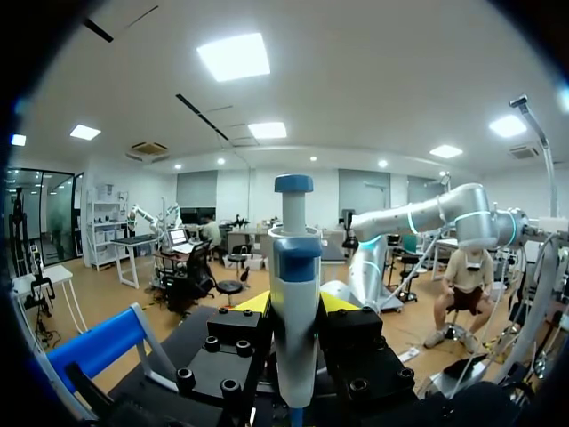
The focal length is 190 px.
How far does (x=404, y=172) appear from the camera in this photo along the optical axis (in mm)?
4883

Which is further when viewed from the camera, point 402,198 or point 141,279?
point 402,198

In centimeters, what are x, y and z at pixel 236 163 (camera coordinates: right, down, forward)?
(-152.8, -157.7, 466.1)

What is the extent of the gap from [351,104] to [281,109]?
96.9 centimetres

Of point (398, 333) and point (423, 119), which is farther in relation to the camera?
point (423, 119)

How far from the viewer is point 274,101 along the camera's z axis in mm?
2080

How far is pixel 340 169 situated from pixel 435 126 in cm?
324.9

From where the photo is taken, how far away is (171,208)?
116.03 inches

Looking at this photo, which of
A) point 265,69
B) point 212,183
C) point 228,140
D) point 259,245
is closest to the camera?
point 265,69

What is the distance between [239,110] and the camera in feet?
7.35

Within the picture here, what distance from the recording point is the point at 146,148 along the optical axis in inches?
111.89

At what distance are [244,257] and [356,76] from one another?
2724mm

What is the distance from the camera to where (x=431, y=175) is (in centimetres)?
484.2

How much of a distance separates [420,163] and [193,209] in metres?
6.52

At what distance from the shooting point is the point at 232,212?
5.19 m

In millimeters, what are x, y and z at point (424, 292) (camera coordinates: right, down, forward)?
(2145, 1139, 2409)

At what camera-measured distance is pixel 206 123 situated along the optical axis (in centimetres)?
247.0
